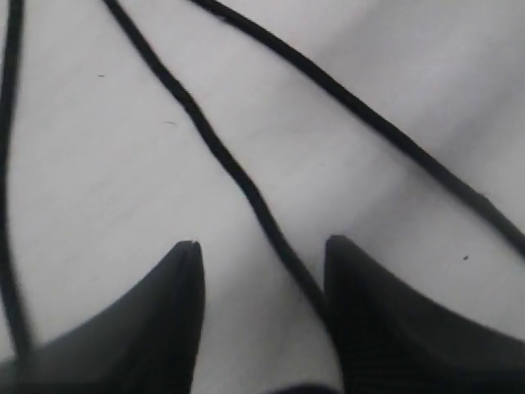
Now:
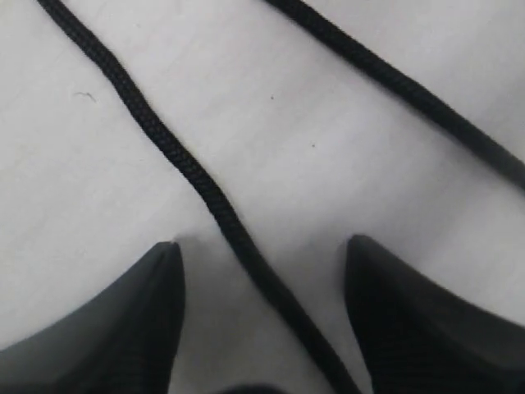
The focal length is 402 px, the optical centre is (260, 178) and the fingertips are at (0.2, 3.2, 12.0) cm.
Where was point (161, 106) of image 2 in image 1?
[220, 130]
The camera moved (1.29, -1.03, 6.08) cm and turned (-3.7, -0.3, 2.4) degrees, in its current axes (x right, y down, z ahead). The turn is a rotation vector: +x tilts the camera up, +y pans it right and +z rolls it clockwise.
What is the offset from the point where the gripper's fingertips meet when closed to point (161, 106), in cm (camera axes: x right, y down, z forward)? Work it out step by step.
In image 1: (220, 130)
Lens distortion: small
With the camera's turn undone = (220, 130) rotated by (3.7, 0.3, -2.4) degrees = (219, 105)
Disparity in x = 219 - 161 = 58 px
Pixels from centre = 219 - 260 = -41 px
Depth = (focal length * move right - pixels from centre * move ahead) / disparity = (402 * 1.29 - (-41) * 6.08) / 58 = (518.58 - (-249.28)) / 58 = 767.86 / 58 = 13.2 cm
Right of the camera = (x - centre x) * depth / focal length = (161 - 260) * 13.2 / 402 = -3.3 cm
Down from the camera = (y - centre y) * depth / focal length = (106 - 178) * 13.2 / 402 = -2.4 cm
Offset = (right, down, depth) - fingertips = (-3.3, -2.4, 13.2) - (0.2, 3.2, 12.0) = (-3.5, -5.6, 1.2) cm
Would closing now pinch that exact spot? no
